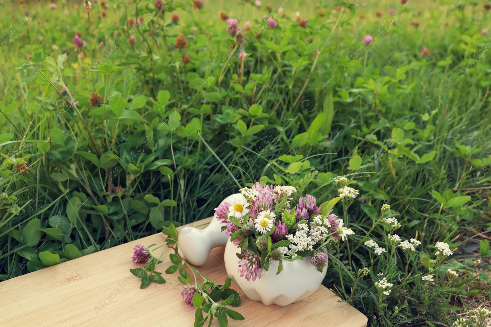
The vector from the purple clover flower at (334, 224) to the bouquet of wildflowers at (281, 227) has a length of 6.3 cm.
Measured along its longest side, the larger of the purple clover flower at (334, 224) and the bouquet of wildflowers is the bouquet of wildflowers.
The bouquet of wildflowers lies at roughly 58.2 cm from the camera.
